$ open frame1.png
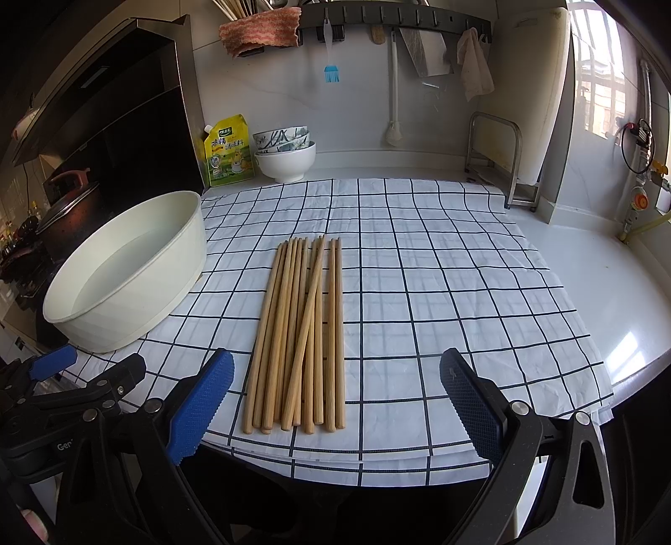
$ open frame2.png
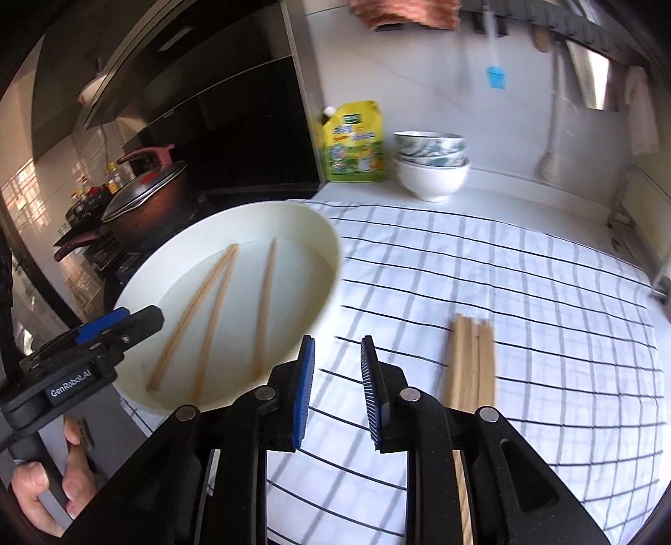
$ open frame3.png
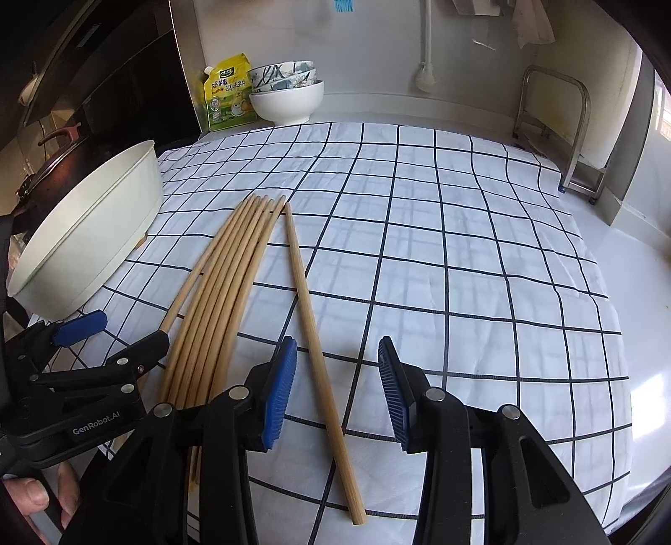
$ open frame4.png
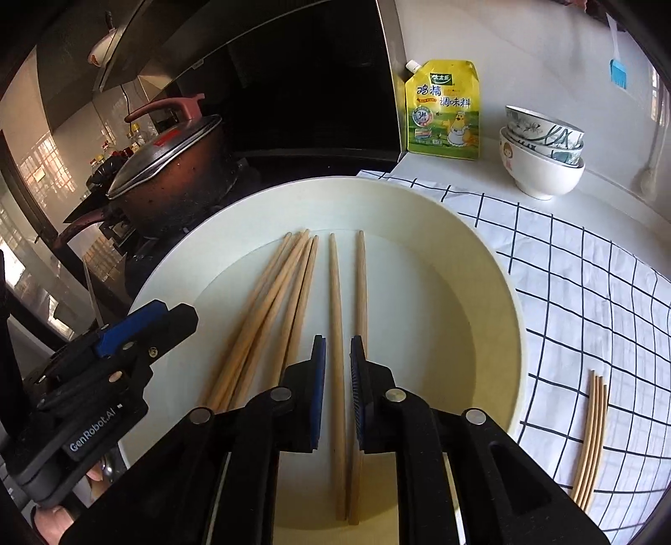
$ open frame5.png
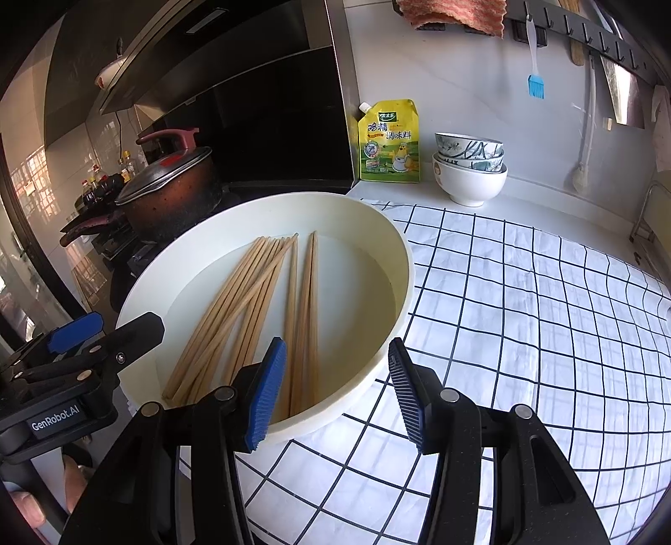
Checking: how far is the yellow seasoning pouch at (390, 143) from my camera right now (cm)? 45.4
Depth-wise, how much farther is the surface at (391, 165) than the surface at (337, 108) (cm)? 7.7
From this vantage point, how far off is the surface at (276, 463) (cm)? 16.1
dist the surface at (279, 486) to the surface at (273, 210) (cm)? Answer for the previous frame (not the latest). 23.8
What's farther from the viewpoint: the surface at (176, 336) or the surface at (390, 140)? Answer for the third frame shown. surface at (390, 140)
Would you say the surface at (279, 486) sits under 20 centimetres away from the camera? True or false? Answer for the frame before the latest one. true
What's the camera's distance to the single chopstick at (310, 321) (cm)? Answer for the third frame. 15.0
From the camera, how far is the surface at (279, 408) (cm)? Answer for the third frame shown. 8.2
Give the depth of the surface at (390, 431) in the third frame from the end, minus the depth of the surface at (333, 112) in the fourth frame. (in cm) -26.2
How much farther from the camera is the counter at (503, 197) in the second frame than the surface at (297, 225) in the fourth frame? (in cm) 15.4
